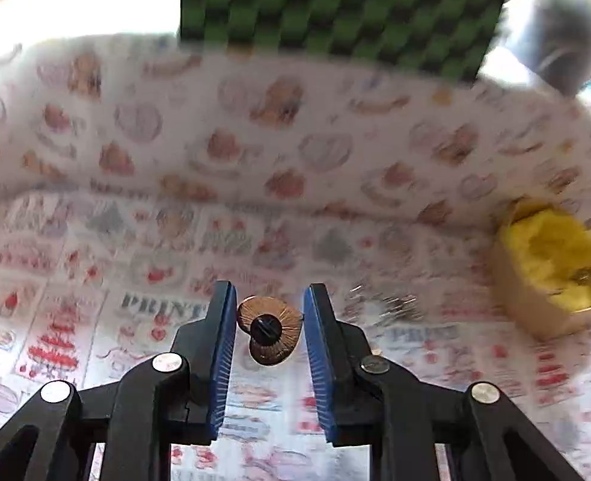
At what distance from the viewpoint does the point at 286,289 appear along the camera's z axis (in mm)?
245

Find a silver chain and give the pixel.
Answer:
(382, 308)

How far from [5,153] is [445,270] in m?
0.375

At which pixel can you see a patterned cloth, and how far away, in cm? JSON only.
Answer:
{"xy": [248, 453], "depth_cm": 17.2}

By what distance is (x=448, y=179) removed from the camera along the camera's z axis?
0.268 m

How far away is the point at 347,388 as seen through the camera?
0.253 ft

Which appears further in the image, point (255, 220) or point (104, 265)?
point (255, 220)

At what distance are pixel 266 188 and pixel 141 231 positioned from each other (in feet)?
0.324

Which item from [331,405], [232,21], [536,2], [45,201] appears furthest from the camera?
[45,201]

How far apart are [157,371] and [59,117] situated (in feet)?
0.754

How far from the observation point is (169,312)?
216 mm

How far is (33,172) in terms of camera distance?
0.255 metres

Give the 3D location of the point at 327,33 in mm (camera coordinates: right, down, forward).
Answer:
(18, -102, 163)

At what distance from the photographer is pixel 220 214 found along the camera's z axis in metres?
0.276

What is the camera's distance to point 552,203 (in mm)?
290

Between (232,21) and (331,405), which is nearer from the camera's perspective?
(331,405)

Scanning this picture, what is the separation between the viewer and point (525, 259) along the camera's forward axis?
0.899ft

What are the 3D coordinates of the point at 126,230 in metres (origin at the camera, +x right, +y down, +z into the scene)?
(-0.124, -0.005, 0.252)

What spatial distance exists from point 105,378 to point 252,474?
0.319 feet
